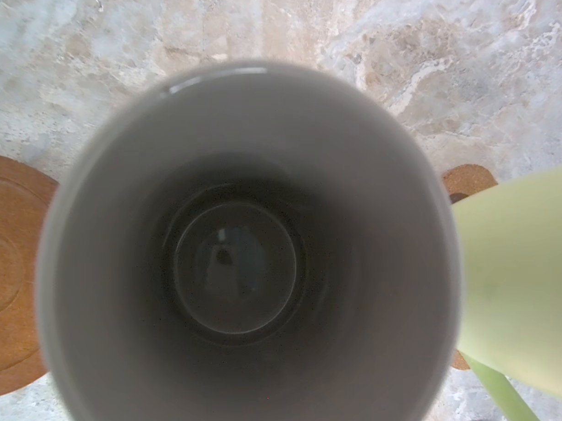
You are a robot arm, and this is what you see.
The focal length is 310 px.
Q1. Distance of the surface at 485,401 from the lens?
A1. 19.6cm

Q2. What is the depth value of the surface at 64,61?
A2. 17.0cm

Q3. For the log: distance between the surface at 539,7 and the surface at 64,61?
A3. 31.0cm

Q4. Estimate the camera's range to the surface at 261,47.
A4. 19.5cm

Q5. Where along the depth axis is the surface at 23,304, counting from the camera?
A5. 14.2cm

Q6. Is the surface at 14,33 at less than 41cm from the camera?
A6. yes

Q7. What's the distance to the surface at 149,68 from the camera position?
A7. 17.9cm

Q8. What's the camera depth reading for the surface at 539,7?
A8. 24.3cm

